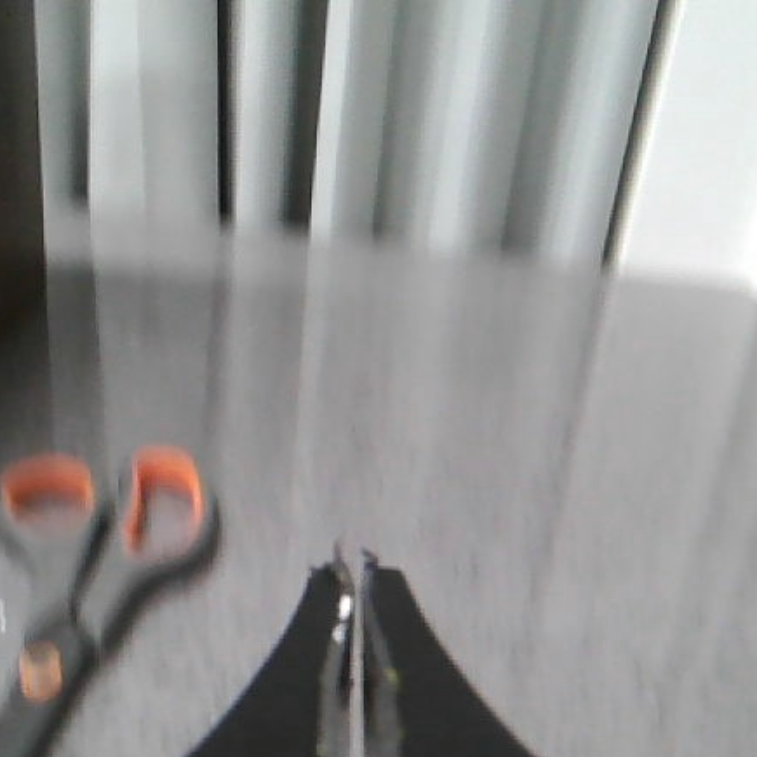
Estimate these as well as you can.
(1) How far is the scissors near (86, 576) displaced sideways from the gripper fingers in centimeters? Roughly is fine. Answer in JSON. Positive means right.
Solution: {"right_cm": -7}
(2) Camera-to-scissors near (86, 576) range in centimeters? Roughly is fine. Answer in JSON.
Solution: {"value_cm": 23}
